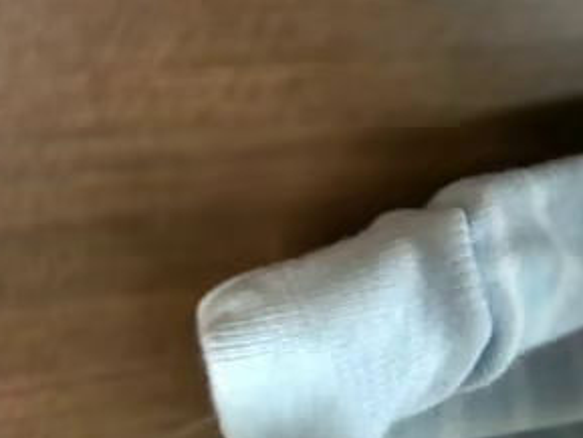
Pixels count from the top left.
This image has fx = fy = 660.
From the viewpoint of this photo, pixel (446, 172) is 99mm away.
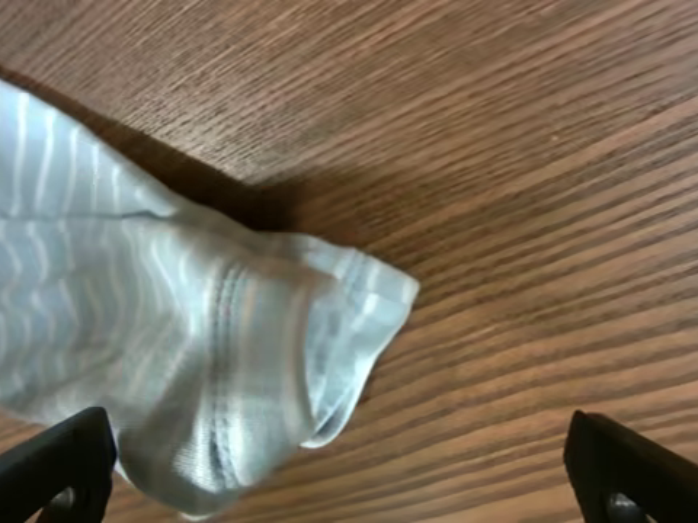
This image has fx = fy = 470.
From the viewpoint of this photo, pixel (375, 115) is 123mm away.
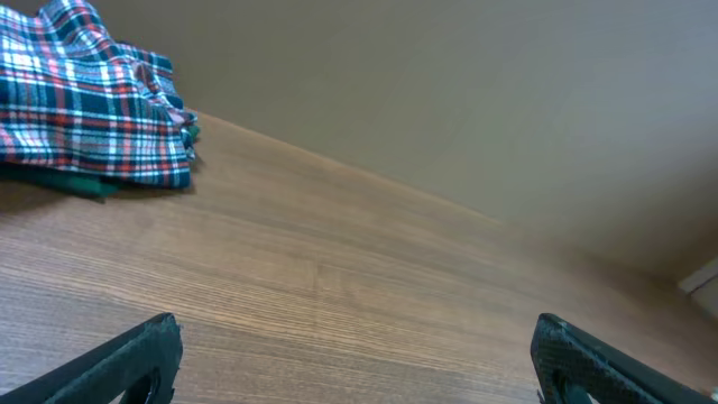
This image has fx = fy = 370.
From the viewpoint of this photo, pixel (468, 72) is 568mm away.
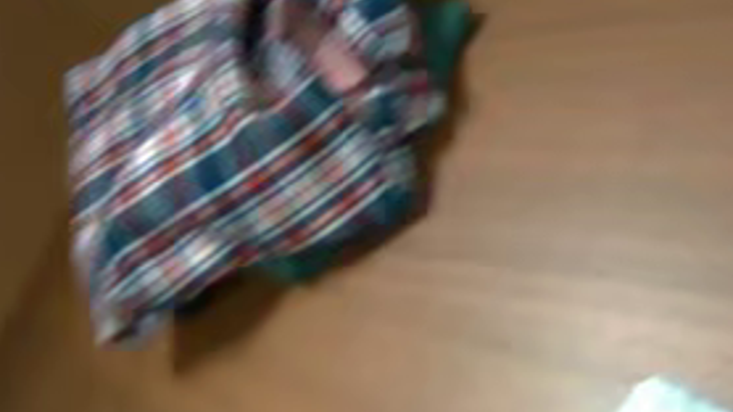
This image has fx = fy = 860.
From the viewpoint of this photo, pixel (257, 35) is 520mm away.
